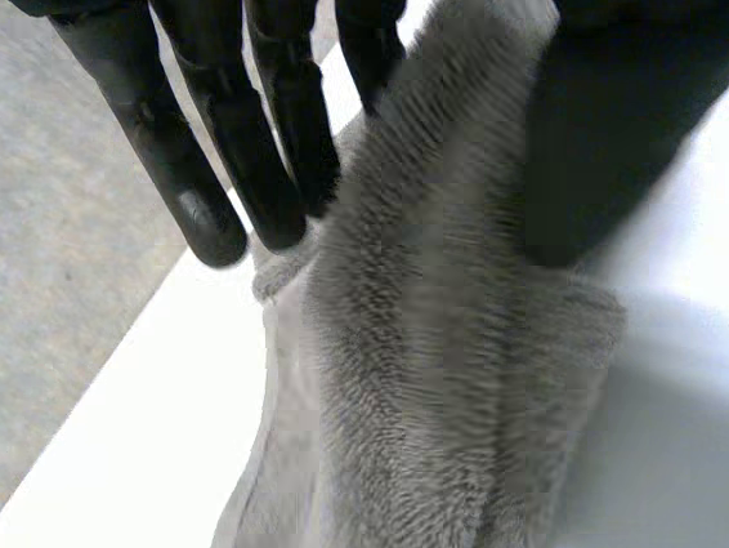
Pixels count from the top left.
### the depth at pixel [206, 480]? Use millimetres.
About 307 millimetres.

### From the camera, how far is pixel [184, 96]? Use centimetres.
The camera is 67.0 centimetres from pixel [184, 96].

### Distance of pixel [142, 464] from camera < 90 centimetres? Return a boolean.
True

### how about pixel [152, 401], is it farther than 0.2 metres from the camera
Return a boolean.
True

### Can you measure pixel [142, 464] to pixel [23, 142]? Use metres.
About 0.432 metres.

